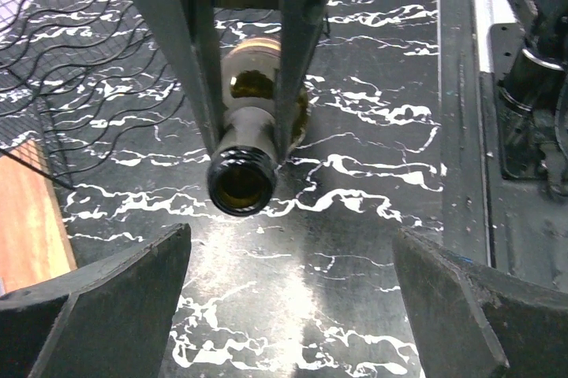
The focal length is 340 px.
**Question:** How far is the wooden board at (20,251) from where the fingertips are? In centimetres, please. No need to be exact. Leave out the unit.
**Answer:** 35

